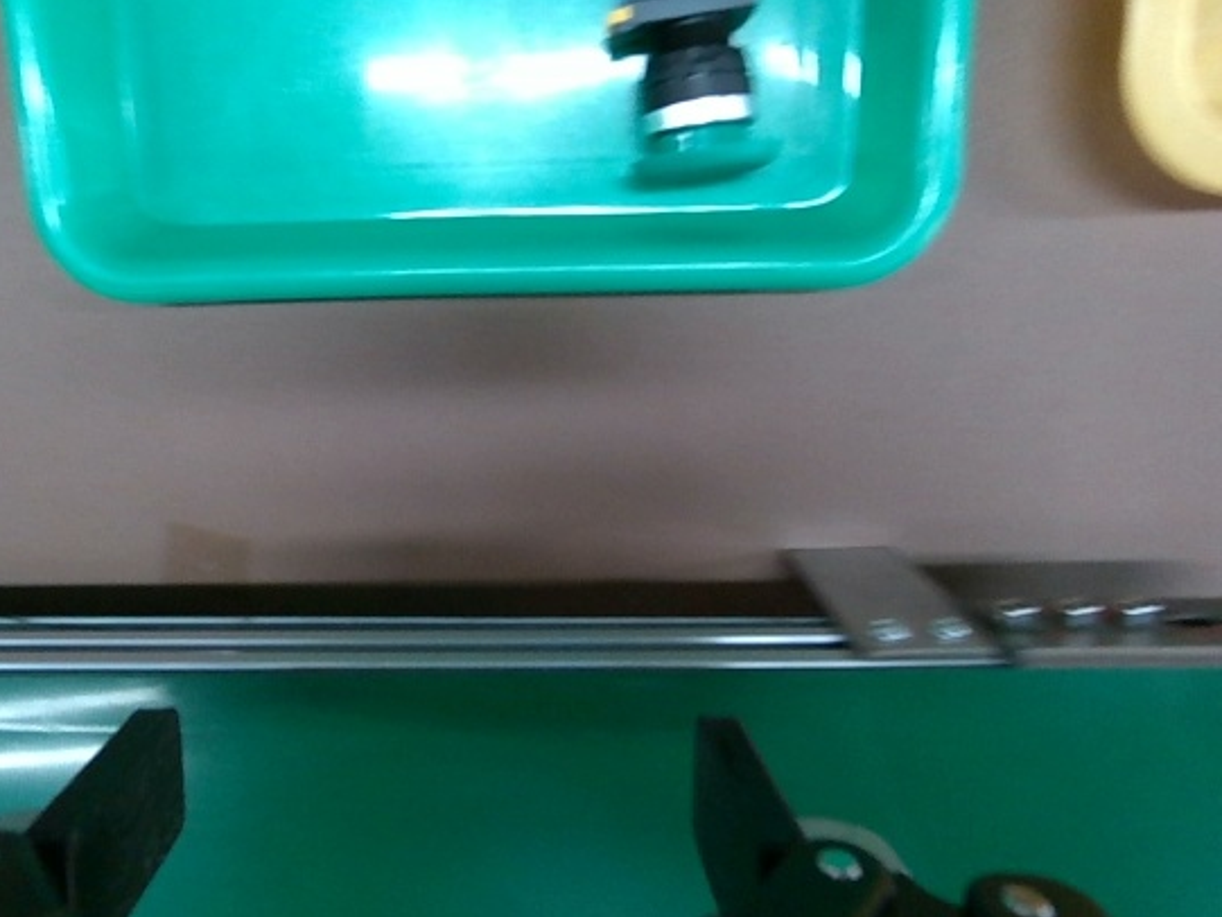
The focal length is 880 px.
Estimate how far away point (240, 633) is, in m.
0.240
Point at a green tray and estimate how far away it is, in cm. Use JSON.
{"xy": [330, 86], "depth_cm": 25.3}
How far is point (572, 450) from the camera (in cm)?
27.4
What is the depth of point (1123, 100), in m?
0.216
